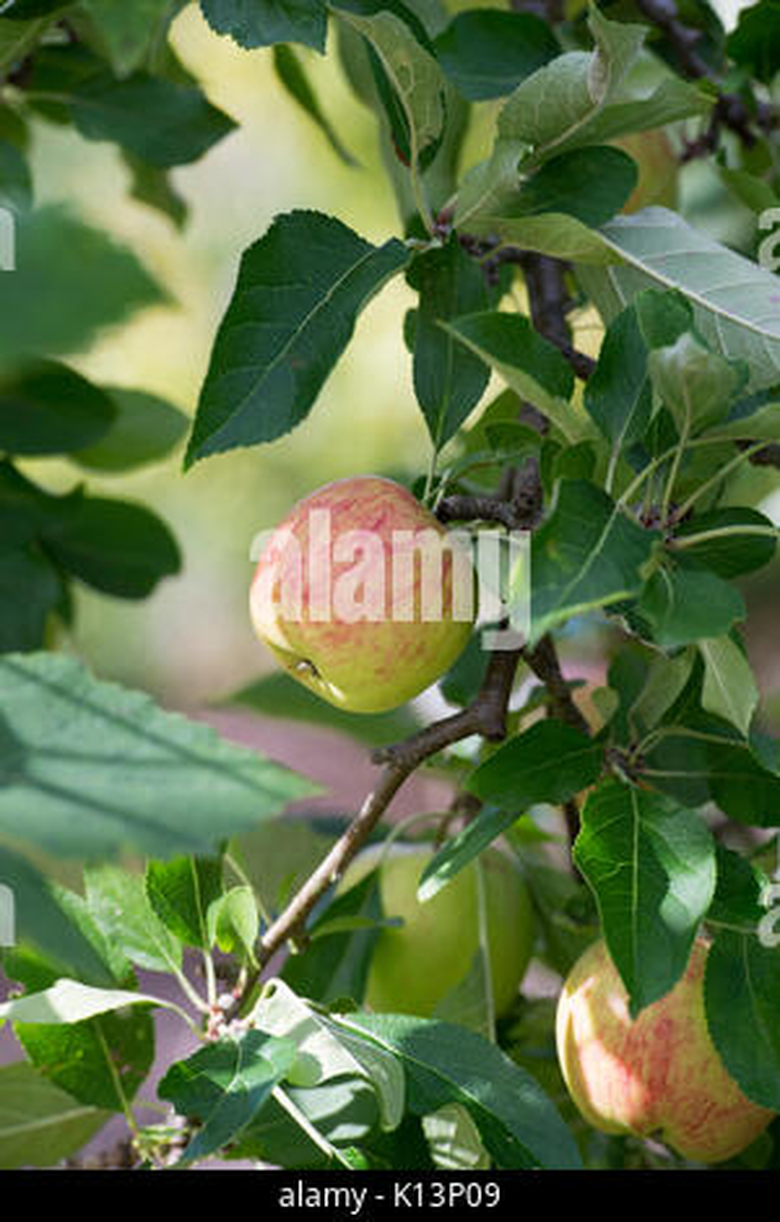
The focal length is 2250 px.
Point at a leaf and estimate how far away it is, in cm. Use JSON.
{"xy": [287, 328], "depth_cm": 66.3}
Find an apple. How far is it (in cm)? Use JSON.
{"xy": [365, 594], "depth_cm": 66.7}
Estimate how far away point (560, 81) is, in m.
0.677
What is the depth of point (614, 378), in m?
0.639
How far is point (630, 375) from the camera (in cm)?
63.8
